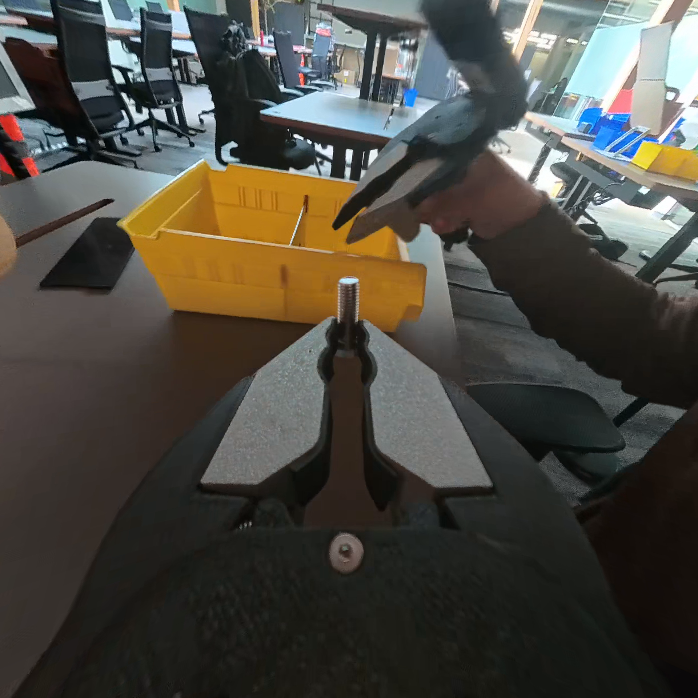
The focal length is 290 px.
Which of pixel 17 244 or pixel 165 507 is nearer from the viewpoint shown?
pixel 165 507

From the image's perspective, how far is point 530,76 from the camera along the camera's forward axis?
466.5 cm

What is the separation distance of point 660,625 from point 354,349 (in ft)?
0.940

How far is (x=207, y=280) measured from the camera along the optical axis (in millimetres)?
297

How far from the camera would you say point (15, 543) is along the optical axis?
17.9cm

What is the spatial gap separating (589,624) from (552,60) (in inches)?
287.85

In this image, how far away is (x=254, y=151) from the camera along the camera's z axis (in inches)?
68.65

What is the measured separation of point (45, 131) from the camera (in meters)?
2.520

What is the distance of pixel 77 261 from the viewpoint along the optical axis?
14.75 inches

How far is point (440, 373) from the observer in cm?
32.5

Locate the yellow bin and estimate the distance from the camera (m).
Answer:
[241, 264], 0.282 m

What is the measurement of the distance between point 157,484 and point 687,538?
338 mm

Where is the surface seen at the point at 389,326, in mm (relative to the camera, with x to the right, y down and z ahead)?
(48, -27, 348)

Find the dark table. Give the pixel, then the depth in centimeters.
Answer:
[75,377], 26.2 centimeters

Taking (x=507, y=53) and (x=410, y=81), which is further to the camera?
(x=410, y=81)

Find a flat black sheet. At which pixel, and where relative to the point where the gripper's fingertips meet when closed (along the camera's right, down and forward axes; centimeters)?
[90,253], offset (-34.3, -11.2, 23.7)

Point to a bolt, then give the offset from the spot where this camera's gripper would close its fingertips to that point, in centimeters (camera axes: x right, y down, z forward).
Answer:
[348, 298], offset (0.0, -0.7, -2.5)

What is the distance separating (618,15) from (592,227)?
406.8 centimetres

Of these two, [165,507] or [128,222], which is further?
[128,222]

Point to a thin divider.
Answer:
(297, 226)

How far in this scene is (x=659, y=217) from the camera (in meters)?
3.757

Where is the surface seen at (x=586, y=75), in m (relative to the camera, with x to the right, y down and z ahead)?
(3.393, -3.906, 4.176)
